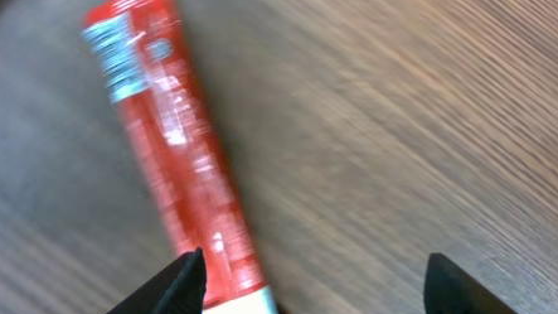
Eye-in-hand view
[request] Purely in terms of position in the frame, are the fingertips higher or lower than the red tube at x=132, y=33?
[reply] lower
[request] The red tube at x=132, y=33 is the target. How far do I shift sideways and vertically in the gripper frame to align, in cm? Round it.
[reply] left by 7 centimeters / up by 4 centimeters
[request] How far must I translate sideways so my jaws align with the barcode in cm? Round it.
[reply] left by 8 centimeters
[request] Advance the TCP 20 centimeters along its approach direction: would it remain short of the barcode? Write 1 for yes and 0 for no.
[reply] 0
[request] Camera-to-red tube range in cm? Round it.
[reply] 15 centimeters
